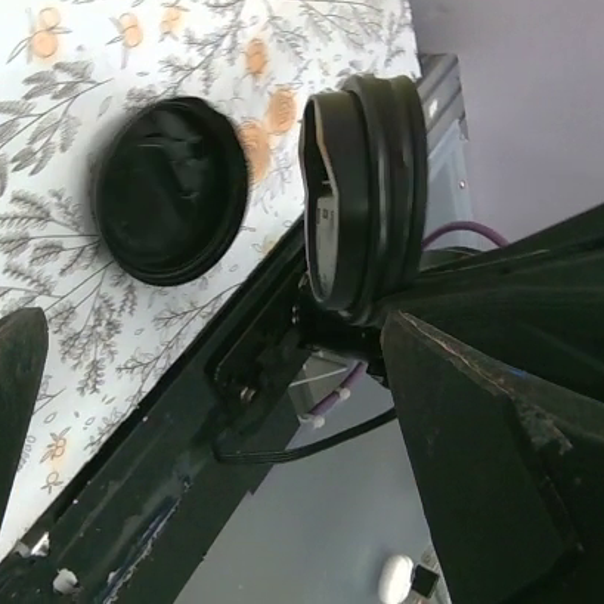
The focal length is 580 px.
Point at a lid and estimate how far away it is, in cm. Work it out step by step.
Location: (170, 183)
Opposite edges: (121, 264), (225, 117)
Apparent span = √((225 - 121)² + (264 - 117)²) = 180 px
Real span ≈ 9.3 cm
Distance from the camera = focal length · real span / apparent span = 580 · 9.3 / 180 = 30.0 cm
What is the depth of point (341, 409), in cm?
48.0
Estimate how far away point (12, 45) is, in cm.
23.0
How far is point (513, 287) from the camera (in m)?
0.155
